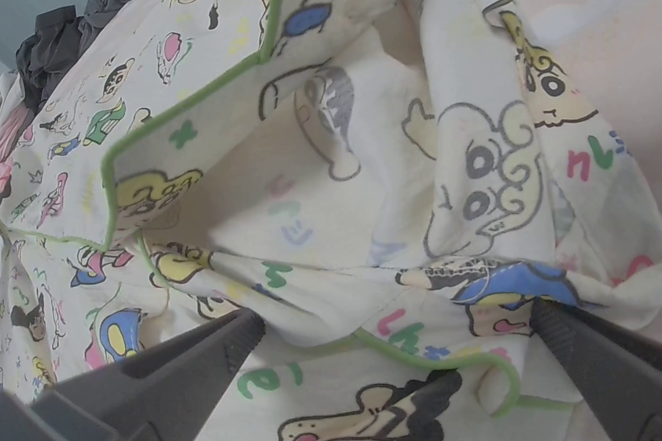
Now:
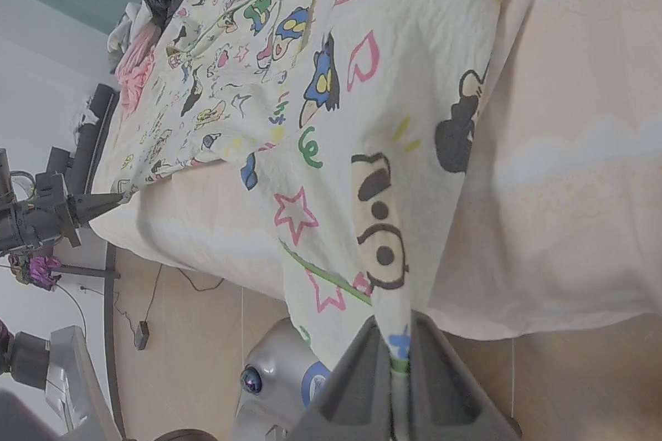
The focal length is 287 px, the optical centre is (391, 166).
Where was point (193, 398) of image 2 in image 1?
out of view
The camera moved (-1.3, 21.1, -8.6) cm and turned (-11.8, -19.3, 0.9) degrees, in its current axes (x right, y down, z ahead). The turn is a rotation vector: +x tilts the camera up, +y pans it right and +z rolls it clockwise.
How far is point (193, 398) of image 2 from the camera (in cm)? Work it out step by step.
Same point in image 1: out of view, so can't triangulate
Depth ≈ 84.4 cm
